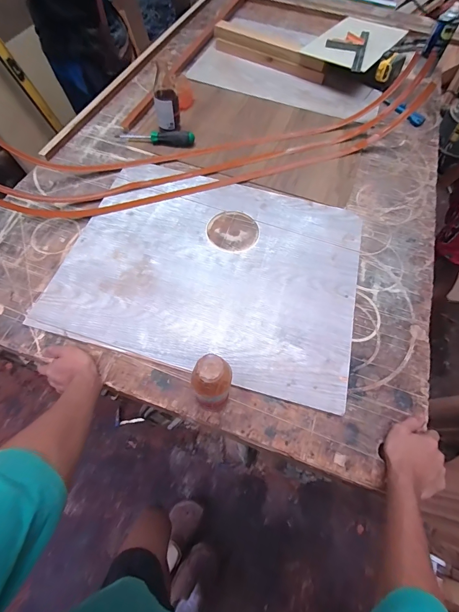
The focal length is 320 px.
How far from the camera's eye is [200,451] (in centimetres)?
126.9

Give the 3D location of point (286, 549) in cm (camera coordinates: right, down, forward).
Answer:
(19.6, 83.8, 114.9)

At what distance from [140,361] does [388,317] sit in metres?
0.49

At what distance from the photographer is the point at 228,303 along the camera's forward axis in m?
0.64

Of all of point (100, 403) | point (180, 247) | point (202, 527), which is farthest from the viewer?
point (100, 403)

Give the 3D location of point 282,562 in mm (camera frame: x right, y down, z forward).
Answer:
(180, 867, 1133)

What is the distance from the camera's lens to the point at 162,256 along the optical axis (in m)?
0.69

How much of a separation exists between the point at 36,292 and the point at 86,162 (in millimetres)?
378

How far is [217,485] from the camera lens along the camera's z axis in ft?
4.02

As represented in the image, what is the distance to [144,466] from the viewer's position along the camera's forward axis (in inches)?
49.38

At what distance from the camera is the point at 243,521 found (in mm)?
1179

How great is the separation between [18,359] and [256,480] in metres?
0.91

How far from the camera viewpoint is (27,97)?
4.956 ft

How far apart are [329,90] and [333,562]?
1552 mm

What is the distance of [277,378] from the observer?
22.60 inches

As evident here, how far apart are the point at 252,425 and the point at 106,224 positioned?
1.704ft

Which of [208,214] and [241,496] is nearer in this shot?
[208,214]

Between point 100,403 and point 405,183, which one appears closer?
point 405,183

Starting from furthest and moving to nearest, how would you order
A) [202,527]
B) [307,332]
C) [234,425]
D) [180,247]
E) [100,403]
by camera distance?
[100,403] > [202,527] > [180,247] > [307,332] > [234,425]

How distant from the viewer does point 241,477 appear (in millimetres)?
1237

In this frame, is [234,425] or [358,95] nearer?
[234,425]

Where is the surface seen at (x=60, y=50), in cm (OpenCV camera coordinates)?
(-59.4, -90.1, 110.5)

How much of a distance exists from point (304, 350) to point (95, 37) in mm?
1233
